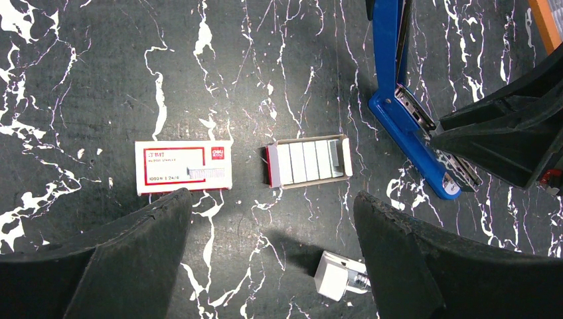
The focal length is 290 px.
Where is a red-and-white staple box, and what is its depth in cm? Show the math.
Location: (184, 166)
Edge pixels: (136, 168), (231, 163)
Size in pixels = sqrt((231 - 136)^2 + (168 - 163)^2) = 95 px
Actual size: about 6.8 cm
Distance = focal length * actual size / size in pixels = 290 * 6.8 / 95 = 20.8 cm
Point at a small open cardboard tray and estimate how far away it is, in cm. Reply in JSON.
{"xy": [346, 156], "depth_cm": 26.1}
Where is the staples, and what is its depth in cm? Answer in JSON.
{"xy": [309, 161], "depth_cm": 25.8}
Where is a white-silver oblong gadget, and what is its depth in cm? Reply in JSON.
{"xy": [340, 276], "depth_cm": 19.9}
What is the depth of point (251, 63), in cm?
24.7
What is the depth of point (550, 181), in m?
0.21
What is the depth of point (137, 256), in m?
0.09
